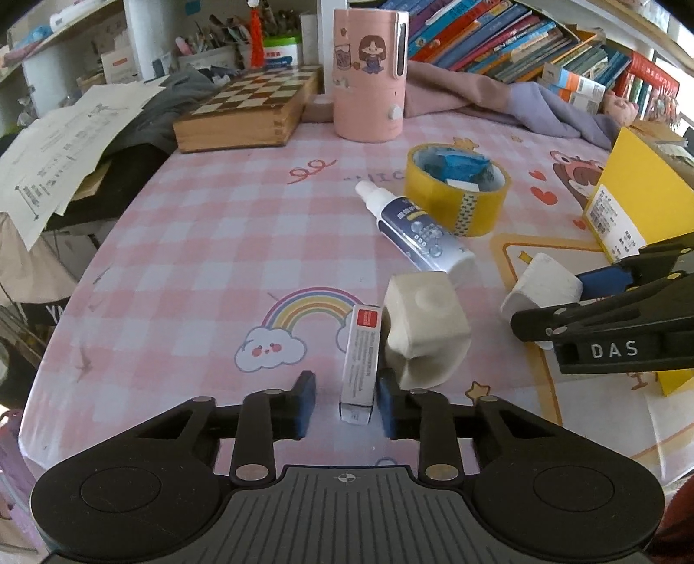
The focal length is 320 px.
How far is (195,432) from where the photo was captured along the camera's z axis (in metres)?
0.07

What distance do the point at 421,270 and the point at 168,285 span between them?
0.19m

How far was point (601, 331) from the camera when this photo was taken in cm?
9.0

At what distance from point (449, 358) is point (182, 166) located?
1.191ft

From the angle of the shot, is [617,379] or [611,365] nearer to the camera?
[611,365]

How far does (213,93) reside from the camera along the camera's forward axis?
0.39 m

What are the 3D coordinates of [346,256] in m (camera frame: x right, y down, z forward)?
(-0.002, -0.031, 0.235)

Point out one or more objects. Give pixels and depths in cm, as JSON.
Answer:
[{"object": "small box", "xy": [361, 355], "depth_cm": 13.8}, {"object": "eraser", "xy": [423, 329], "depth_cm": 13.7}, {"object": "counter", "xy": [195, 260], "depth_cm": 23.4}]

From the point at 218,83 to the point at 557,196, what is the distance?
2.089 ft

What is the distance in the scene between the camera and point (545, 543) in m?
0.04

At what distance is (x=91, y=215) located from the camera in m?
0.32

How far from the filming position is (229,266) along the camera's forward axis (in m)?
0.23

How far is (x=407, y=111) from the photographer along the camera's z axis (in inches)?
15.70

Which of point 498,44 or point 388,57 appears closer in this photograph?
point 388,57

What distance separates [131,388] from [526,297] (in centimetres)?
25.0

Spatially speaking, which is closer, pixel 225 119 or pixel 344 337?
pixel 344 337

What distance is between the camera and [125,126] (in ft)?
1.00

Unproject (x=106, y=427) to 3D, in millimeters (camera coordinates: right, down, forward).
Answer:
(-153, 81, 150)
